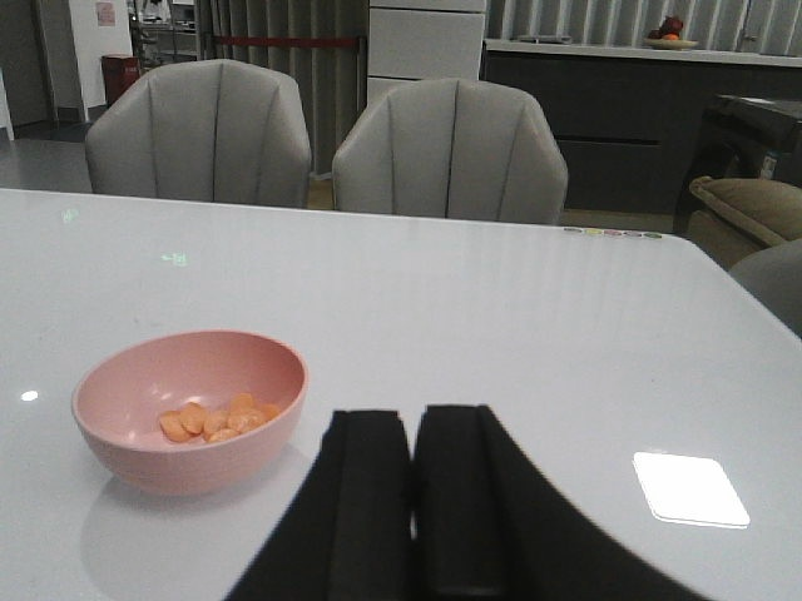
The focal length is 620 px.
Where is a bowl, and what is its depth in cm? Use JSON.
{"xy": [163, 374], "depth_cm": 42.2}
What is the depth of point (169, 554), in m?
0.33
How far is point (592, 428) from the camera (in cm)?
45.2
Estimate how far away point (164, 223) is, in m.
0.84
